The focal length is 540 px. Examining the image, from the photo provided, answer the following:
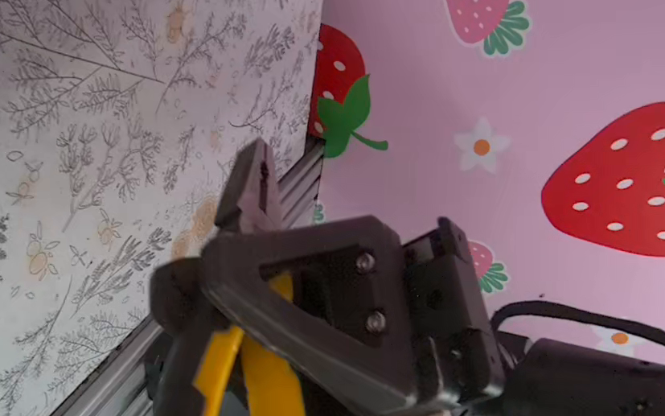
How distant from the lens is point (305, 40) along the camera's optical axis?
561 mm

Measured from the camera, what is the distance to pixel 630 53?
1.850ft

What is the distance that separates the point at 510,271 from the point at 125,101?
20.66 inches

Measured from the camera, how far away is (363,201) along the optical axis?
0.716 m

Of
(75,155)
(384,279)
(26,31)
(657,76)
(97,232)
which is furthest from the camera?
(657,76)

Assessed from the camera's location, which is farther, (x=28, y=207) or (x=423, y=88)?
(x=423, y=88)

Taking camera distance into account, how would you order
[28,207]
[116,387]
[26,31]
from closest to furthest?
1. [26,31]
2. [28,207]
3. [116,387]

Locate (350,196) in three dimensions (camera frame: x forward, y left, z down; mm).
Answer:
(720, -21, -9)

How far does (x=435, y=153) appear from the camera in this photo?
0.664 metres

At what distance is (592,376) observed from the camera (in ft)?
0.753

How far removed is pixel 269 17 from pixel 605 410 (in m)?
0.370

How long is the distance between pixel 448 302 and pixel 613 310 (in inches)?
21.69

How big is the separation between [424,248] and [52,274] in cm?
20.1

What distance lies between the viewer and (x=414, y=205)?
27.43 inches

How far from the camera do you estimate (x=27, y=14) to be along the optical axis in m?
0.235

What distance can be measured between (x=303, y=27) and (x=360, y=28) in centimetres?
10.8

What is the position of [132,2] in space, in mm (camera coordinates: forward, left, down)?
(297, 108, -100)

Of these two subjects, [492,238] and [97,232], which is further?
[492,238]

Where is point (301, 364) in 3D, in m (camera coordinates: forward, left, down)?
(0.159, 0.010, 0.045)

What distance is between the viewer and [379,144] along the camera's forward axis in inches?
26.78

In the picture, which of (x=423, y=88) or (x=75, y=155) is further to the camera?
(x=423, y=88)

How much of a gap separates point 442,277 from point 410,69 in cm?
46.0

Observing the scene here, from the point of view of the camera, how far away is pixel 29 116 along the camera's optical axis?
0.811 ft
